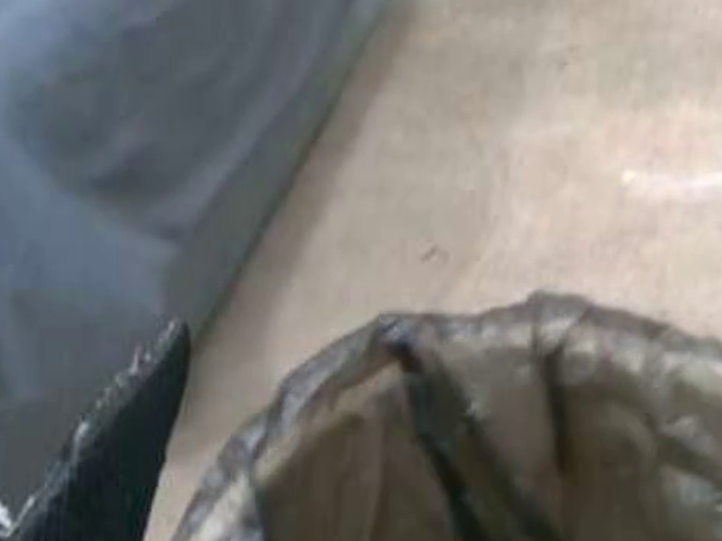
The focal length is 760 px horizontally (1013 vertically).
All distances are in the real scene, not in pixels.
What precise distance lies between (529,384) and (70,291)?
1.268 feet

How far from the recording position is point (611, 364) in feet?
0.841

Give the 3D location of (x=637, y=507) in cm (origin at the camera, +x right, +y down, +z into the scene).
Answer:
(10.4, 6.7, 27.3)

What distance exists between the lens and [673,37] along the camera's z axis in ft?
3.106

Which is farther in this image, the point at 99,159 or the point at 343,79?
the point at 343,79

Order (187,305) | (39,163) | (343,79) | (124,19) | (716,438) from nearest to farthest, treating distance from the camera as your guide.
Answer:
(716,438)
(39,163)
(124,19)
(187,305)
(343,79)

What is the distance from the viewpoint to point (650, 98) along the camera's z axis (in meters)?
0.873

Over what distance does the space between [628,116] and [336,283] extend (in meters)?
0.366

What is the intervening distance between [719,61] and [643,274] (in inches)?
12.48

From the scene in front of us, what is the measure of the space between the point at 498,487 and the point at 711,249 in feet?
1.568

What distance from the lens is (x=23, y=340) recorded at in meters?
0.558

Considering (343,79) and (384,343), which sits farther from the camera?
(343,79)

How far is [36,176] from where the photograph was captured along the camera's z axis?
544 millimetres

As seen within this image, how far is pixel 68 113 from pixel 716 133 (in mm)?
631

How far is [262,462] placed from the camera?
26.7 cm

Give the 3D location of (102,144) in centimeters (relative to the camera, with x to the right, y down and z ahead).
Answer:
(-19.8, -7.1, 60.7)

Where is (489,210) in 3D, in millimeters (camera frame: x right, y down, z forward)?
(140, -47, 816)

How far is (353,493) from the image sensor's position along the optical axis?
0.286 m

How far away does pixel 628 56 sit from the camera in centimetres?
94.3

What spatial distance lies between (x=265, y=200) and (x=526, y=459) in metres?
0.626

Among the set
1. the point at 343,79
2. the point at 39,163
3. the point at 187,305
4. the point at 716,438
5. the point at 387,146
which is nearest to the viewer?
the point at 716,438

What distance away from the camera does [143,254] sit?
60.9cm

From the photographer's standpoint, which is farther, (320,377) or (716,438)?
(320,377)
